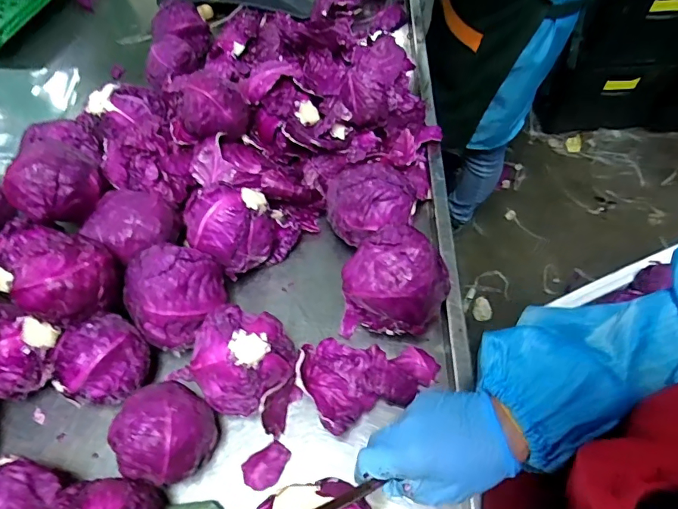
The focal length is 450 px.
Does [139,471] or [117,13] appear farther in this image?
[117,13]

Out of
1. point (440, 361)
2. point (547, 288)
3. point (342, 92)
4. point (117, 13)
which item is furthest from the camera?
point (547, 288)

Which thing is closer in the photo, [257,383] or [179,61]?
[257,383]

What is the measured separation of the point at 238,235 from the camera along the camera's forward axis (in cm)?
54.9

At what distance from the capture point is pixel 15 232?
53.8 centimetres

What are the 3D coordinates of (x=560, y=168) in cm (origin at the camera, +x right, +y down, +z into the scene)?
(84.3, -32.5, 170.7)

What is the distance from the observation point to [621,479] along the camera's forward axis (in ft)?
0.684

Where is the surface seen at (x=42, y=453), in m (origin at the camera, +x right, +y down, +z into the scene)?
(-0.344, 0.230, 0.521)

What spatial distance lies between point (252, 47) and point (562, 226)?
4.287 feet

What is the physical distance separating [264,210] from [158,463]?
1.015 ft

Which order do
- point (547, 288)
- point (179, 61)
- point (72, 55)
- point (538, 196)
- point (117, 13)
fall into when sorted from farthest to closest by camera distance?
point (538, 196) → point (547, 288) → point (117, 13) → point (72, 55) → point (179, 61)

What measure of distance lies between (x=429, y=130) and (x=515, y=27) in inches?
14.06

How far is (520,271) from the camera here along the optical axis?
4.895ft

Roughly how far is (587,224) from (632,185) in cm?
26.2

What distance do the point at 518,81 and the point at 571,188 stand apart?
0.897 m

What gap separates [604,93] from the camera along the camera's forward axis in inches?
64.17

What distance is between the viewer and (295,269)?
636mm

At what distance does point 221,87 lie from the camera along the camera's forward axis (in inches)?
24.31

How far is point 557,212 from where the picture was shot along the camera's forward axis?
5.361ft

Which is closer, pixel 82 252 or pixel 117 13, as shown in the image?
pixel 82 252

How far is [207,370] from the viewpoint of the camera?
477mm

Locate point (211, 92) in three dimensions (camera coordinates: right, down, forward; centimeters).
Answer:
(-17.3, -21.9, 61.0)

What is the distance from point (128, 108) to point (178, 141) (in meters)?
0.091
